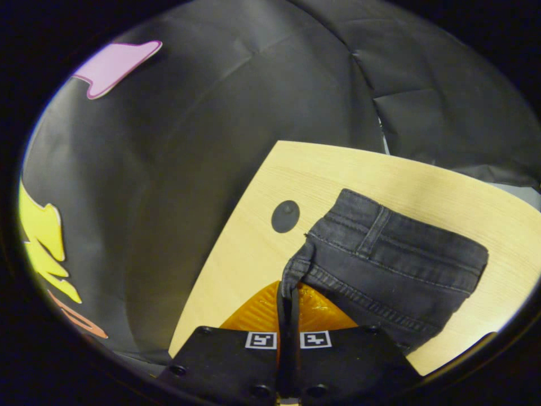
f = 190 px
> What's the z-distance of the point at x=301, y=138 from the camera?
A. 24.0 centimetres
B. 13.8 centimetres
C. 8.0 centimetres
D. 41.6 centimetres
D
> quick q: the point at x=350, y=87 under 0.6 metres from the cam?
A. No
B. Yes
B
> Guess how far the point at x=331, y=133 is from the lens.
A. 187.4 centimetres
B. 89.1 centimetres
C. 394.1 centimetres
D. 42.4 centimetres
D
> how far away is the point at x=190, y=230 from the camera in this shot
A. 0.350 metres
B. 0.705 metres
A
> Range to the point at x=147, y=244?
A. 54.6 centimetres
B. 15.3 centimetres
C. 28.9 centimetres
C
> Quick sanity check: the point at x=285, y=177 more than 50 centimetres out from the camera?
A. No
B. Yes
A
